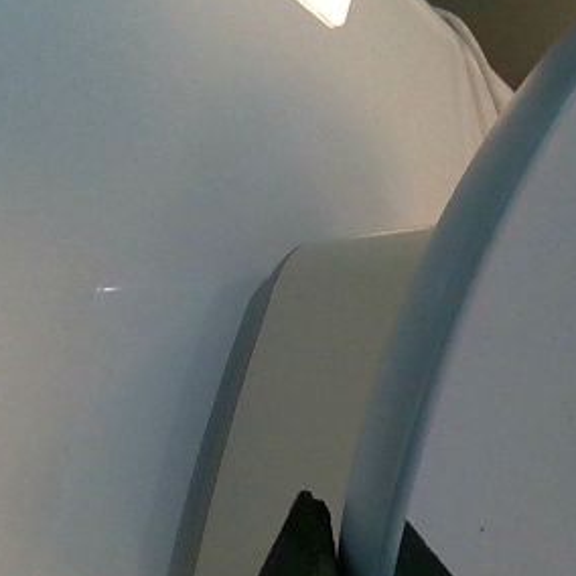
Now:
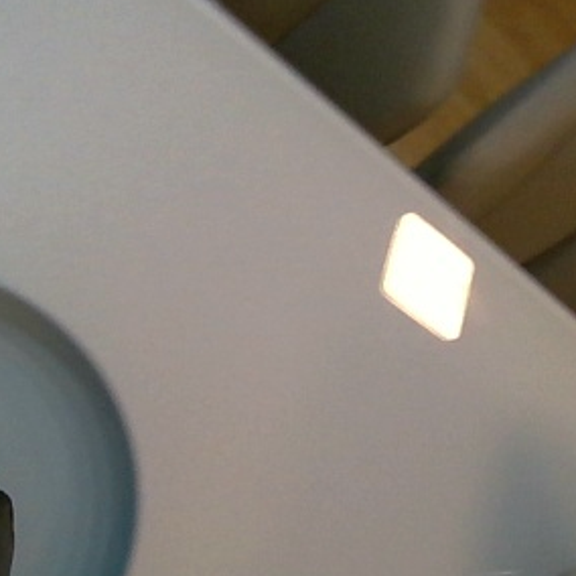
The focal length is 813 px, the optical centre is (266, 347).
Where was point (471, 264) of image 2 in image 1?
out of view
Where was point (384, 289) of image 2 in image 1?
out of view
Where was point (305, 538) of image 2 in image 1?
out of view
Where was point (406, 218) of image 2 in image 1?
out of view
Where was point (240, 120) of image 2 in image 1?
out of view
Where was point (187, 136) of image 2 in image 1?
out of view
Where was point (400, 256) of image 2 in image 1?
out of view
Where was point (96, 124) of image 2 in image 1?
out of view
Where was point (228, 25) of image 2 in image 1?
out of view
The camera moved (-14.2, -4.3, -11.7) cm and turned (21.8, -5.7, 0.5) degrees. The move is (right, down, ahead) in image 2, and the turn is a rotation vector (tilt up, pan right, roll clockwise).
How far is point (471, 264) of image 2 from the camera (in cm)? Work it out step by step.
Match in image 1: out of view, so can't triangulate
Estimated depth ≈ 65.4 cm
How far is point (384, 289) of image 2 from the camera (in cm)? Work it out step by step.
Match in image 1: out of view, so can't triangulate
Estimated depth ≈ 58.2 cm
